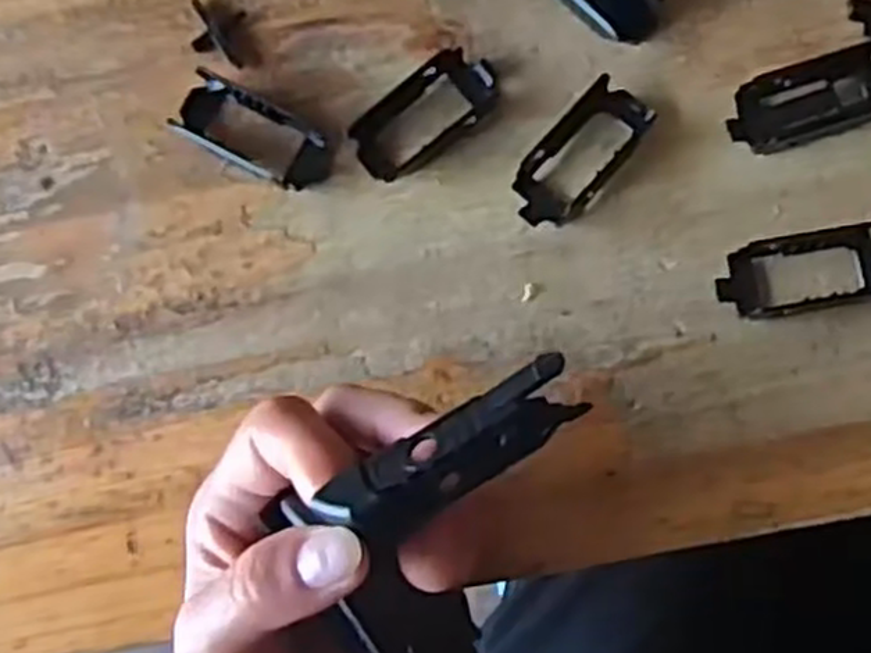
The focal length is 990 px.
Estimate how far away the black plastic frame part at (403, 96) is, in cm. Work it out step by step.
Edge pixels: (362, 165), (488, 62)
Real size ≈ 5.2 cm
Apparent size = √((488 − 362)² + (165 − 62)²) = 163 px
Depth = focal length × real size / apparent size = 990 × 5.2 / 163 = 31.6 cm
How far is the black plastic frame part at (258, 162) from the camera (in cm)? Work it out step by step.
Edge pixels: (186, 96), (328, 177)
Real size ≈ 5.2 cm
Apparent size = √((328 − 186)² + (177 − 96)²) = 163 px
Depth = focal length × real size / apparent size = 990 × 5.2 / 163 = 31.6 cm
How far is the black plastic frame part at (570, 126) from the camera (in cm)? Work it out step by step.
Edge pixels: (632, 94), (524, 220)
Real size ≈ 5.2 cm
Apparent size = √((632 − 524)² + (220 − 94)²) = 166 px
Depth = focal length × real size / apparent size = 990 × 5.2 / 166 = 31.0 cm
